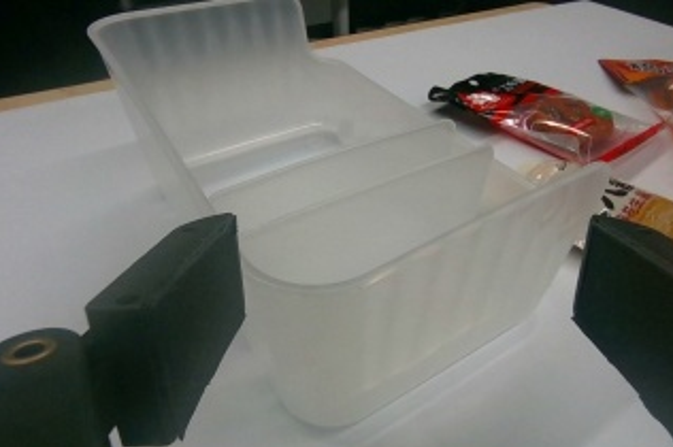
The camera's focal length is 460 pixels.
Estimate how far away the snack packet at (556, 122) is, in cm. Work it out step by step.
Physical span ~ 14.2 cm
Endpoints: (453, 87), (632, 148)
Apparent span = sqrt((632 - 453)**2 + (148 - 87)**2) = 189 px
Distance from the camera = focal length * physical span / apparent span = 460 * 14.2 / 189 = 34.6 cm
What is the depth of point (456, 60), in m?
0.459
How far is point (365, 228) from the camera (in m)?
0.199
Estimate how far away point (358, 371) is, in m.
0.144
